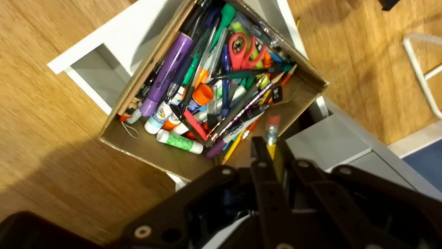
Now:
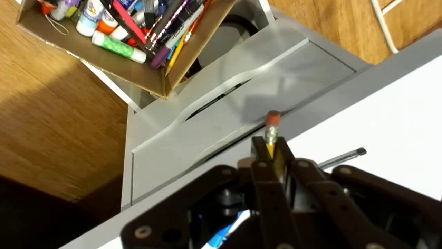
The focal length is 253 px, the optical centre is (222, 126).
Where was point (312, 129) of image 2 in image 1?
out of view
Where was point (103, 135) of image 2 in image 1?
[137, 183]
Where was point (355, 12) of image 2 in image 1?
[397, 76]
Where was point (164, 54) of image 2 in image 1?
[220, 146]
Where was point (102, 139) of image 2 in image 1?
[136, 187]
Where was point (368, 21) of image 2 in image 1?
[410, 84]
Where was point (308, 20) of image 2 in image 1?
[348, 83]
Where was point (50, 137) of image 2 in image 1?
[89, 183]
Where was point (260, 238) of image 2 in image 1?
on the gripper
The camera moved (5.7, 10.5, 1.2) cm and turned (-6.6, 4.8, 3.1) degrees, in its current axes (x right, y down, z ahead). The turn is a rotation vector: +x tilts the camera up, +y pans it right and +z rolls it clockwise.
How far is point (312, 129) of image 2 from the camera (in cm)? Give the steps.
In image 1: out of view, so can't triangulate
Depth by eye ≈ 25.4 cm
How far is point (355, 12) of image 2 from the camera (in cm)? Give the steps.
In image 1: (397, 76)
Lens distortion: small
Without the rotation = (397, 76) rotated by (6.6, -4.8, -3.1) degrees = (369, 40)
Disparity in y = 40 - 12 = 28 px
Pixels from centre = 40 - 126 = -86 px
Depth = (focal length · move down - pixels from centre · move ahead) / disparity = (253 · 10.5 - (-86) · 1.2) / 28 = (2656.5 - (-103.2)) / 28 = 2759.7 / 28 = 98.6 cm
